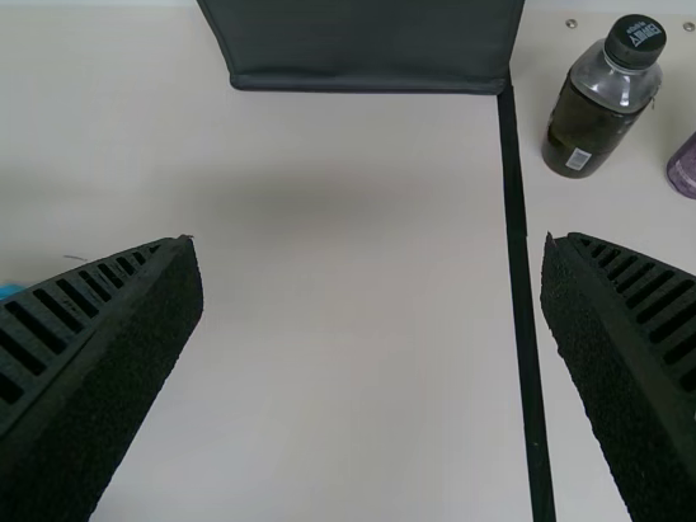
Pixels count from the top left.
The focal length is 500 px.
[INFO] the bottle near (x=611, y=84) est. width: 2.6 inches
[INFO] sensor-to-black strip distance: 15.2 inches
